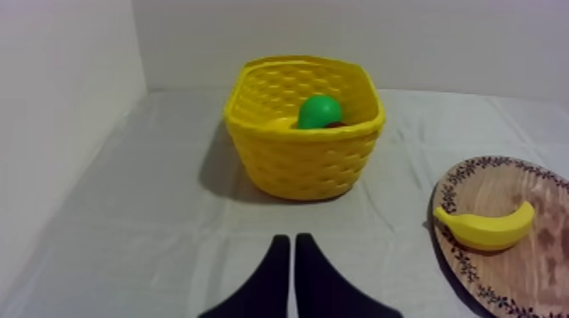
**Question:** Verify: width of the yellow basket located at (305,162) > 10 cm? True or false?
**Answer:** true

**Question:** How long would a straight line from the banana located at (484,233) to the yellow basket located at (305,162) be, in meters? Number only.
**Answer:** 0.214

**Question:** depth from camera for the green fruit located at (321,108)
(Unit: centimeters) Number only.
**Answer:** 46.9

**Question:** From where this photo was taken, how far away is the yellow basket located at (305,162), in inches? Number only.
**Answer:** 14.0

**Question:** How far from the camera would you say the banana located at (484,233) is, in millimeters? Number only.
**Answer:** 296

